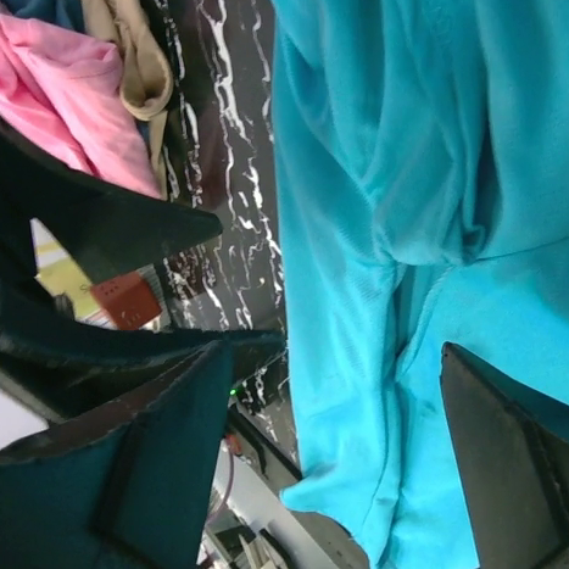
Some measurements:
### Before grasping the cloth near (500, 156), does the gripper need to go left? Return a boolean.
False

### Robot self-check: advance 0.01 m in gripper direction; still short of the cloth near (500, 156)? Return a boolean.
True

